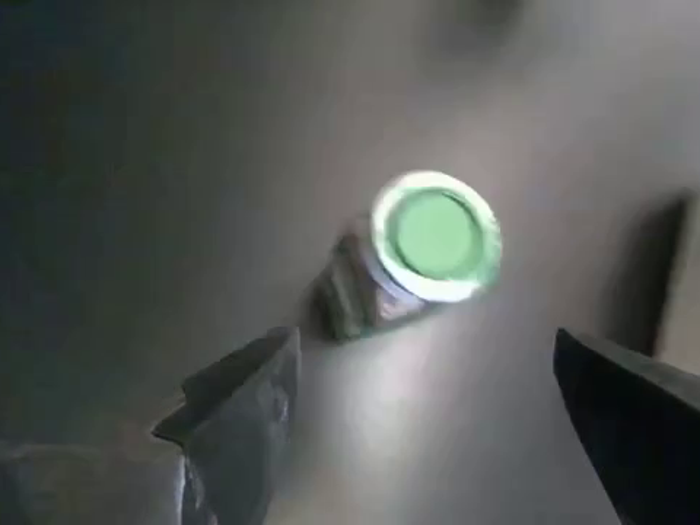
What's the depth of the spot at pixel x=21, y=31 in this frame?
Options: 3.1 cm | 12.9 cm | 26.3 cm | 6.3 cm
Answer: 26.3 cm
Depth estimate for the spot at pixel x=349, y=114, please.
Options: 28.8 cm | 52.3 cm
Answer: 28.8 cm
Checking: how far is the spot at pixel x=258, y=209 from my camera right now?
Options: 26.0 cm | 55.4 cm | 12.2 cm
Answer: 26.0 cm
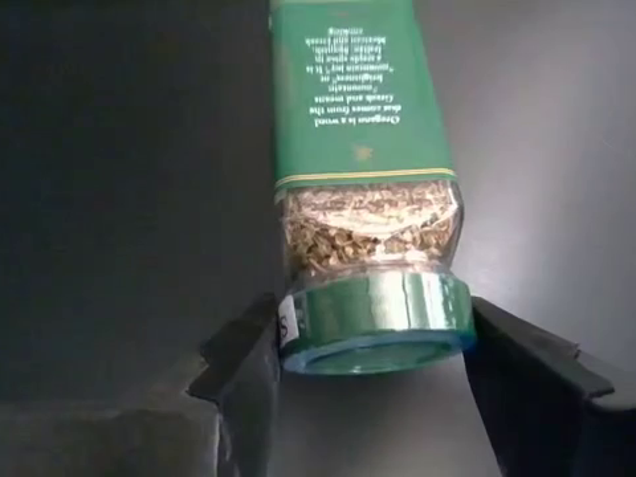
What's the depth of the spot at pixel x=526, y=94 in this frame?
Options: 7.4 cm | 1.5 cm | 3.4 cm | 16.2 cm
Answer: 16.2 cm
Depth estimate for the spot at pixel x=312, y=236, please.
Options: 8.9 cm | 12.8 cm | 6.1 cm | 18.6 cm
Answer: 8.9 cm
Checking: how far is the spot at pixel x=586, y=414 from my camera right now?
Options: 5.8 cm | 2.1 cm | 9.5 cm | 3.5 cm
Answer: 5.8 cm
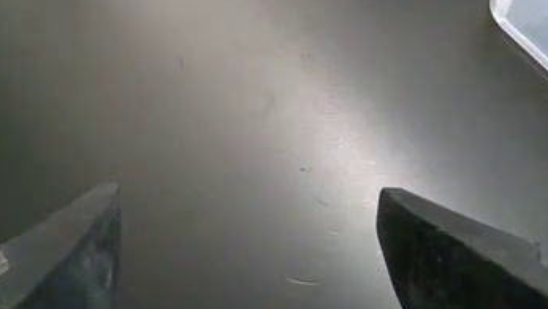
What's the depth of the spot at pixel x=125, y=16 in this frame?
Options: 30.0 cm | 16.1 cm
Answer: 30.0 cm
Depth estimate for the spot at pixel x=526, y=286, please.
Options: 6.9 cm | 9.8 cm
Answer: 6.9 cm
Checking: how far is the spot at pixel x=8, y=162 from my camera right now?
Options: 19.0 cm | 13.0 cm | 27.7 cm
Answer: 27.7 cm
